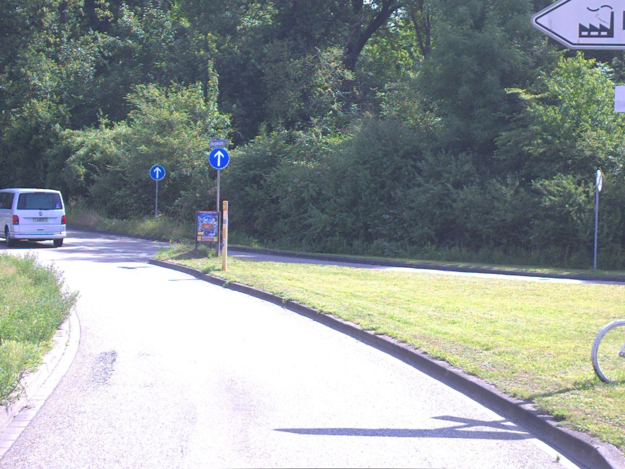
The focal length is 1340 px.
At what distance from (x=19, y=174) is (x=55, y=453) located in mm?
61914

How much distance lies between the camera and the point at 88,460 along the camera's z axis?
9.03 meters

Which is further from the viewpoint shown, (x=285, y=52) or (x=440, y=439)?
(x=285, y=52)

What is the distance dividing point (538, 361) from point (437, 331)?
4.32 metres

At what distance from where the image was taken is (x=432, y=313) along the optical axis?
22511mm

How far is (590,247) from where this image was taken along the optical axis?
41.3m

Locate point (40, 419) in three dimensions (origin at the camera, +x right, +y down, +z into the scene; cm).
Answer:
(-221, 149, 1090)

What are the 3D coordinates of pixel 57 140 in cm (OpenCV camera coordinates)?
(-1217, -447, 6392)

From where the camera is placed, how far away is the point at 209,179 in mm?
54893

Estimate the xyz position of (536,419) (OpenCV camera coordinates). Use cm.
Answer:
(181, 149, 1080)

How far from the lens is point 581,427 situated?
33.1ft

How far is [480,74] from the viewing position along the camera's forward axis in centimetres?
4698

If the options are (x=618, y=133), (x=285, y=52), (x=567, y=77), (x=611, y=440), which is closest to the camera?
(x=611, y=440)

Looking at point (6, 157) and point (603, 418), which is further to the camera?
point (6, 157)

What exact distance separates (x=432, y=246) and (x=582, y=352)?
95.7ft

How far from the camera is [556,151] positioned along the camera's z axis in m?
43.0

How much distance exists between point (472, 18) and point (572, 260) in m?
11.6

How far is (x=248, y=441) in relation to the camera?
1005 cm

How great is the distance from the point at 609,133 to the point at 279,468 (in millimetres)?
36526

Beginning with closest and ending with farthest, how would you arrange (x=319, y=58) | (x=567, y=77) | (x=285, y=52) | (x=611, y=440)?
(x=611, y=440), (x=567, y=77), (x=285, y=52), (x=319, y=58)

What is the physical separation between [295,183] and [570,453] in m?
39.0

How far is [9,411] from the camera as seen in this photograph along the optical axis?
32.7ft
